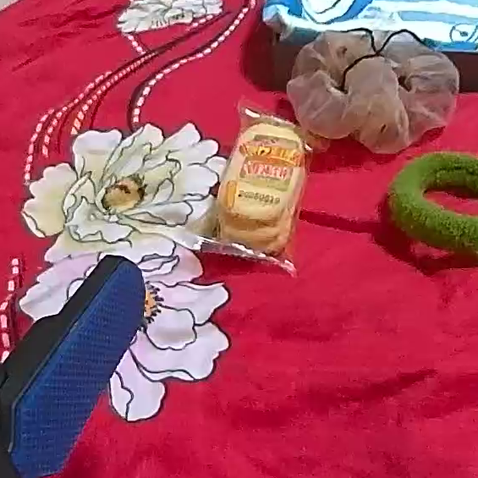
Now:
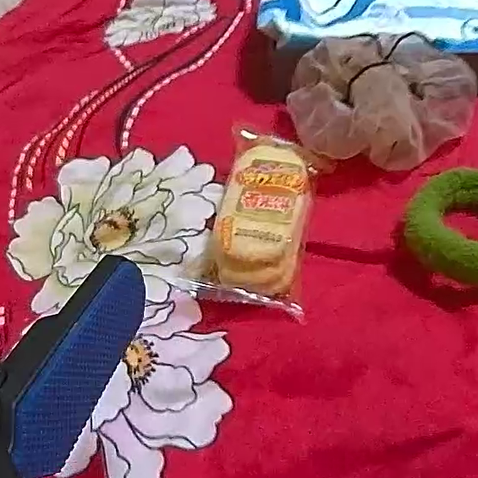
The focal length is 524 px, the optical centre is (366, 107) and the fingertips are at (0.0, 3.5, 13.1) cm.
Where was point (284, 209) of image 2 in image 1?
[282, 177]
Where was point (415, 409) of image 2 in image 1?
[394, 355]
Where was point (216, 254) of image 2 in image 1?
[218, 214]
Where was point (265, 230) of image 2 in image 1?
[264, 194]
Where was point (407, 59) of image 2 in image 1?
[397, 54]
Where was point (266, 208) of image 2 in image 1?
[266, 175]
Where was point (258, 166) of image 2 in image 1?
[260, 140]
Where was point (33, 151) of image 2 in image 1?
[50, 121]
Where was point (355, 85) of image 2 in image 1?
[349, 74]
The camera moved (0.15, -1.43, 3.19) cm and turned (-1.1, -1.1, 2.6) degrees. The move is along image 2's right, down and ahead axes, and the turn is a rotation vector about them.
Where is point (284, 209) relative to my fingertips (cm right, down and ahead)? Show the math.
Match in image 1: (282, 177)
Lens distortion: small
With the camera's turn undone = (282, 177) rotated by (1.1, 1.1, -2.6) degrees = (295, 170)
Disparity in y = 170 − 209 = -39 px
Pixels from centre = 170 − 107 = 63 px
Depth = (focal length × move down − pixels from centre × move ahead) / disparity = (524 × (-1.43) − 63 × 3.19) / (-39) = (-749.32 − 200.97) / (-39) = -950.29 / (-39) = 24.4 cm
Right of the camera = (x − centre x) × depth / focal length = (284 − 366) × 24.4 / 524 = -3.8 cm
Down from the camera = (y − centre y) × depth / focal length = (209 − 107) × 24.4 / 524 = 4.7 cm
From the fingertips = (right, down, depth) − fingertips = (-3.8, 4.7, 24.4) − (0.0, 3.5, 13.1) = (-3.8, 1.2, 11.3) cm
Would the fingertips close on that exact spot? no
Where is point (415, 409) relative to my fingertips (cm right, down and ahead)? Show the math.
Match in image 1: (394, 355)
Lens distortion: too large to triangulate
Depth by eye ≈ 17.4 cm
Right of the camera ≈ 1.9 cm
Down from the camera ≈ 11.4 cm
From the fingertips = (right, down, depth) − fingertips = (1.9, 11.4, 17.4) − (0.0, 3.5, 13.1) = (1.9, 7.9, 4.3) cm
Would the fingertips close on that exact spot? no
